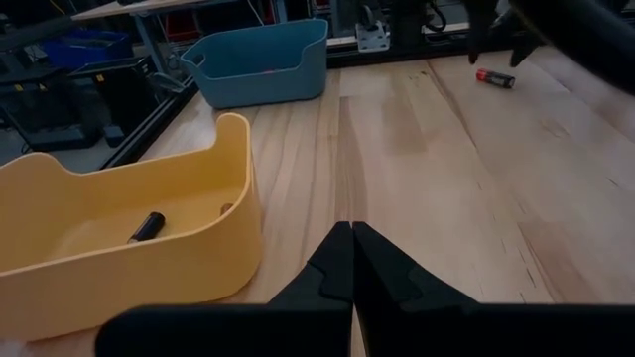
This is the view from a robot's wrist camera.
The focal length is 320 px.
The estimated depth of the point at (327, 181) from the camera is 311 mm.
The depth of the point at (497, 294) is 200 mm.
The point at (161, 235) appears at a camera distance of 277 mm.
